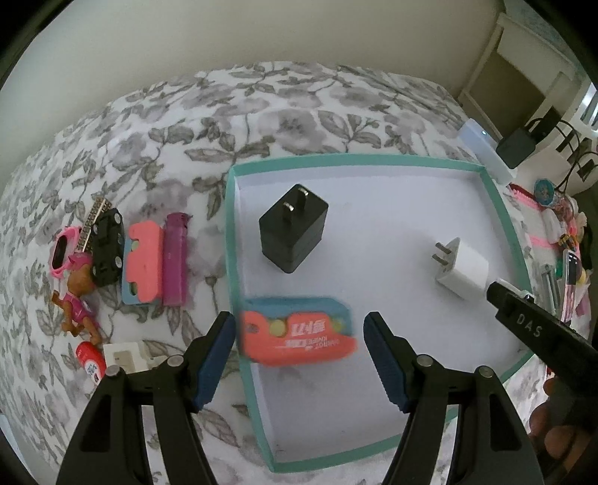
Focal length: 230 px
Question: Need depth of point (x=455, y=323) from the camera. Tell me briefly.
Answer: Roughly 0.166 meters.

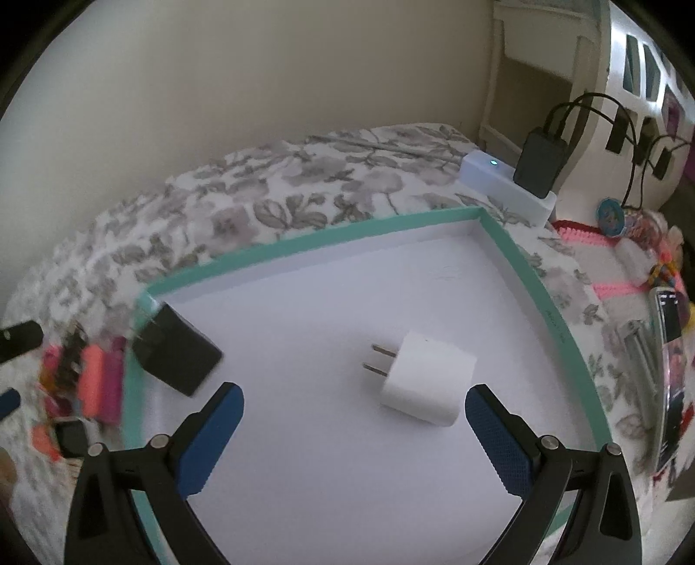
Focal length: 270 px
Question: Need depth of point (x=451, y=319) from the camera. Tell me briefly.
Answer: Roughly 0.176 meters.

